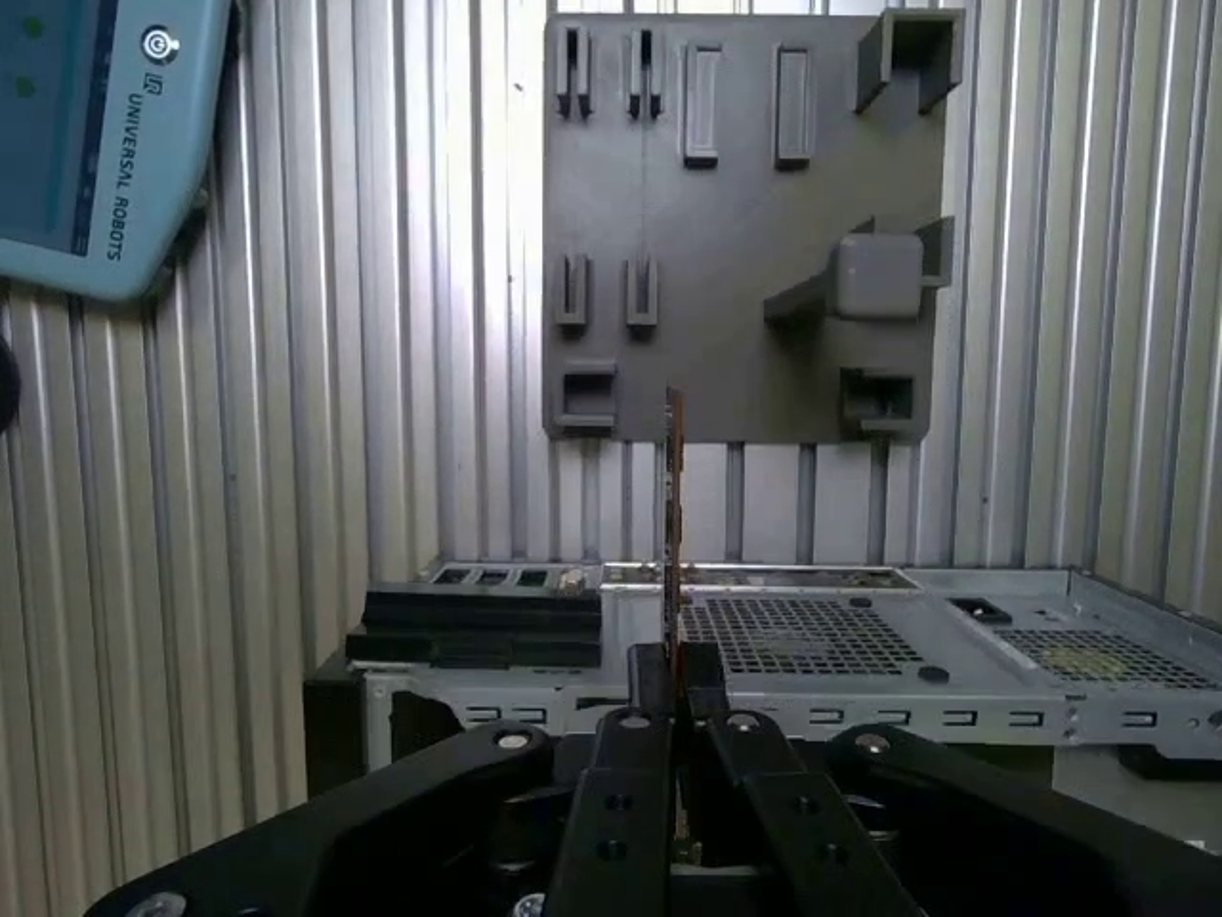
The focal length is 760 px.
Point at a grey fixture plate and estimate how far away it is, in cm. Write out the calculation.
Pixel: (707, 209)
Edges: (545, 224), (946, 228)
Apparent span = √((946 − 545)² + (228 − 224)²) = 401 px
Real span ≈ 19.7 cm
Depth = focal length × real span / apparent span = 760 × 19.7 / 401 = 37.3 cm
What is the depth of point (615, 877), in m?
0.07
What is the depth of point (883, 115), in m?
0.38
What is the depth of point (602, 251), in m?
0.39
